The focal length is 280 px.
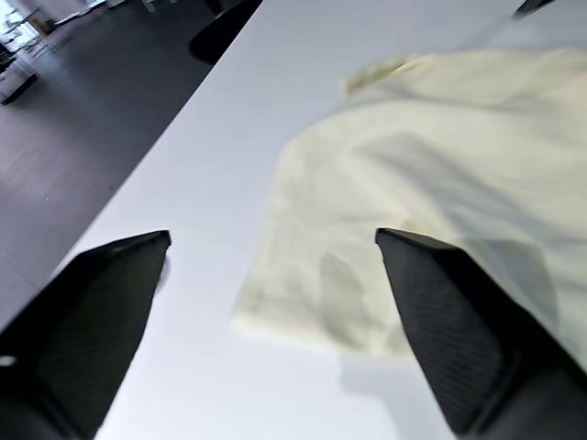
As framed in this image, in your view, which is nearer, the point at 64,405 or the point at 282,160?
the point at 64,405

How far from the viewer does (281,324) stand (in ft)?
0.673

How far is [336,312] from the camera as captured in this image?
193mm

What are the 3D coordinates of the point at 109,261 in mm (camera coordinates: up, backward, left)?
(-7, -67, 44)

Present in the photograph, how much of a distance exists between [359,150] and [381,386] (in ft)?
0.662

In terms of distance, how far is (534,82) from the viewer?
23.2 centimetres

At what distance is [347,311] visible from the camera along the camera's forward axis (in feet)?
0.625

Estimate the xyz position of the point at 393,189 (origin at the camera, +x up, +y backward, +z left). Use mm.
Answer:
(35, -228, -82)

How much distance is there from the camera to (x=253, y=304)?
0.224m

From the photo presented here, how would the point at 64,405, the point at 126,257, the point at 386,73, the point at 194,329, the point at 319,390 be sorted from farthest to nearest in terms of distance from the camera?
the point at 386,73 > the point at 194,329 > the point at 319,390 > the point at 126,257 > the point at 64,405

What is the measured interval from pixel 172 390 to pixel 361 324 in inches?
5.97

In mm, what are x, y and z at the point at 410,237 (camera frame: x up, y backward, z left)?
(-2, -82, -35)

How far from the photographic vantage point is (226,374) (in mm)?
202

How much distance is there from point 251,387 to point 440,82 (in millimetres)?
322

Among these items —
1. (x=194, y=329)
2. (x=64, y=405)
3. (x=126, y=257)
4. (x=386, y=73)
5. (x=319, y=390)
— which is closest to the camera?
(x=64, y=405)

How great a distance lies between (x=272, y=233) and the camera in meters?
0.259

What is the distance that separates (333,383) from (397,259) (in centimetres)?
11.8

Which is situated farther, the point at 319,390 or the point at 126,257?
the point at 319,390

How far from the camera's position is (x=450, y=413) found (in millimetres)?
63

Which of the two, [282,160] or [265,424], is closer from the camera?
[265,424]

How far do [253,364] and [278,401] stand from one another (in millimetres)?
31

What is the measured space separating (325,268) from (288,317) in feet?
0.153

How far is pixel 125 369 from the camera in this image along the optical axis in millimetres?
72
